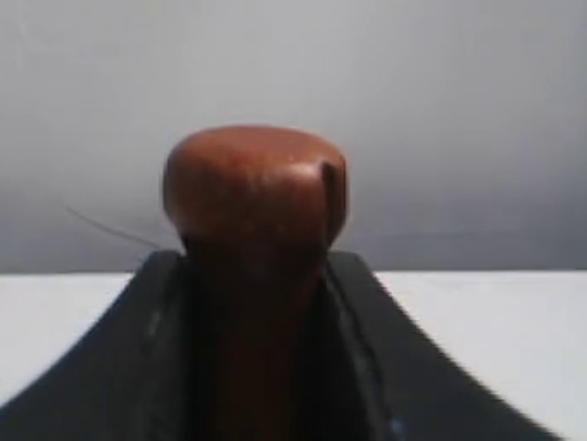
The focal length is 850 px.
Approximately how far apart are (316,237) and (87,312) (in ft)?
1.570

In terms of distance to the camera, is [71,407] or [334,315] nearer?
[71,407]

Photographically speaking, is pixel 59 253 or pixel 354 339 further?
pixel 59 253

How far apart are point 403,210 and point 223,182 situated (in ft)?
1.928

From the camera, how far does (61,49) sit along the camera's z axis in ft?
2.066

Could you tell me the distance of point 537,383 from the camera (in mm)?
499

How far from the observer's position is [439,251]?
70.3cm

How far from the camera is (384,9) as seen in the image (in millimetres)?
624

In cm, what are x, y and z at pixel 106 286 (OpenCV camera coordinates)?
(-13.1, 4.6, 59.6)

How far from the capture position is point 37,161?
2.186ft

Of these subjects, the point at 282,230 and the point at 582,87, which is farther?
the point at 582,87

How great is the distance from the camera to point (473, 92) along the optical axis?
2.133ft

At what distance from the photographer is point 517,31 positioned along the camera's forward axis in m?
0.632

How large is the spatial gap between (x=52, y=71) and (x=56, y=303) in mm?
182

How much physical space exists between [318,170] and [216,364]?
3.3cm

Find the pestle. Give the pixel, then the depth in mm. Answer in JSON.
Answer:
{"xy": [252, 189], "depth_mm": 108}

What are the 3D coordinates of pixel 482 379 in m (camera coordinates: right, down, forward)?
(0.105, 0.088, 0.501)

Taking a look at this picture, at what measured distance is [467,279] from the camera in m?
0.609
